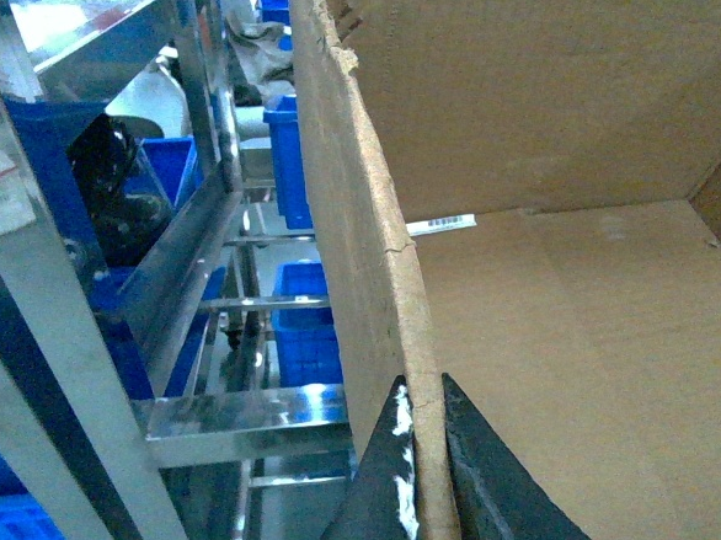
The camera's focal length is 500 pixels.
pixel <484, 95> range from camera - 0.275m
d(the white sticker strip at <442, 222>, pixel <484, 95>) - 0.103m
the white sticker strip at <442, 222> distance from viewpoint - 0.357m
lens-to-pixel <544, 412> distance - 0.273m
